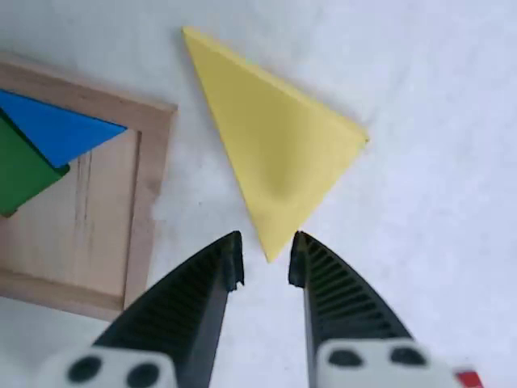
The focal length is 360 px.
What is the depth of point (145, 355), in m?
0.075
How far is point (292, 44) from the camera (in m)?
0.113
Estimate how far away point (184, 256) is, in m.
0.163
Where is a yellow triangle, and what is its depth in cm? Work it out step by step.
Pixel: (279, 149)
Opposite edges: (223, 145), (327, 106)
Span in pixels = sqrt((327 - 223)**2 + (145 - 106)**2) = 111 px
True span ~ 3.9 cm
Depth = focal length * true span / span in pixels = 360 * 3.9 / 111 = 12.6 cm
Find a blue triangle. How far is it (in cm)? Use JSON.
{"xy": [56, 130], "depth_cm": 12.6}
